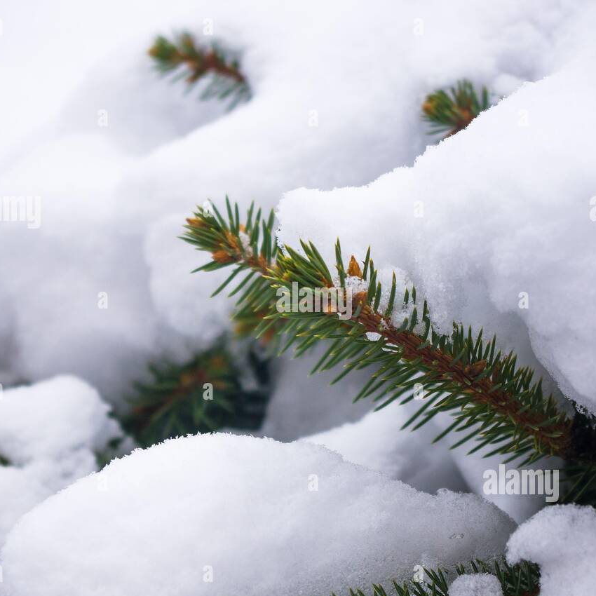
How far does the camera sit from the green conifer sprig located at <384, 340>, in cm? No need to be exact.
23
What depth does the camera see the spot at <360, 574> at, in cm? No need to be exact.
24
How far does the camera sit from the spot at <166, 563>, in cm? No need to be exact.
22
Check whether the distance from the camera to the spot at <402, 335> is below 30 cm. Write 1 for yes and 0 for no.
1
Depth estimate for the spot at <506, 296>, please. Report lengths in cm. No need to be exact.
21
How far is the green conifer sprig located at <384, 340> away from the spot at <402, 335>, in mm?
5
